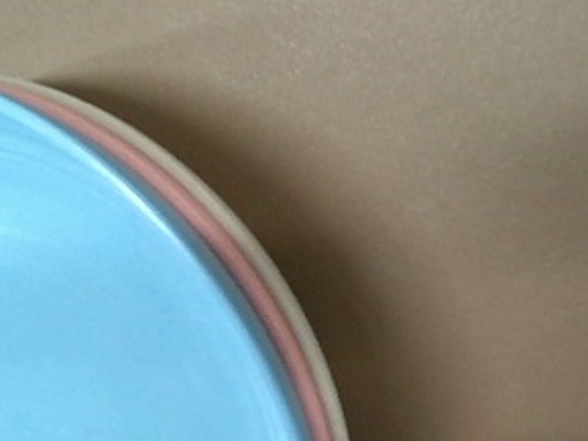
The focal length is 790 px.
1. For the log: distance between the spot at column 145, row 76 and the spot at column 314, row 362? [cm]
Roughly 8.3 centimeters.
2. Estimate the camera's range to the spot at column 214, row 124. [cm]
Roughly 19.3 centimeters.
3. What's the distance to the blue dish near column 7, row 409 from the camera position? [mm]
Roughly 213 millimeters.
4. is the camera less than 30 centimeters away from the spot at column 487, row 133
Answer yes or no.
Yes.
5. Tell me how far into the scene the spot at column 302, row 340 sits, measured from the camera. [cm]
Roughly 16.5 centimeters.
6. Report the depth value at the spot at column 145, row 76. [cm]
Roughly 19.8 centimeters.
